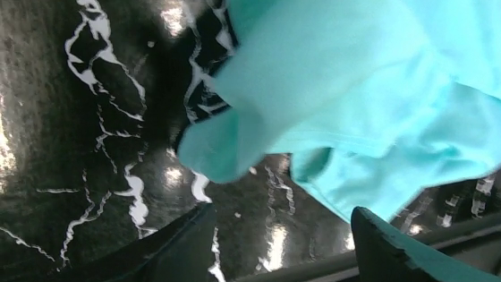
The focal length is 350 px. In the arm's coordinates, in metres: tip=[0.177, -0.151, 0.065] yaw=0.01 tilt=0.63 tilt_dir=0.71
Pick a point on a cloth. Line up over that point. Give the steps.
Cloth: at (404, 72)
Where the gripper would land: (234, 162)
Offset right in the image ≈ 0.092 m
Offset up in the image ≈ 0.047 m
Image right, in the arm's axes = (cos(yaw), sin(yaw)) = (cos(0.01), sin(0.01)) = (1.000, 0.010)
Image up, in the arm's axes = (-sin(yaw), cos(yaw)) = (-0.010, 1.000)
Move = offset right * image right + offset up * image up = 0.092 * (1.000, 0.010) + 0.047 * (-0.010, 1.000) = (0.092, 0.048) m
New position = tip + move = (0.177, -0.151) + (0.092, 0.048) = (0.269, -0.103) m
Distance to move = sqrt(0.092^2 + 0.048^2) = 0.104 m
Lined up already (within 0.02 m)? 0.104 >= 0.02, so no
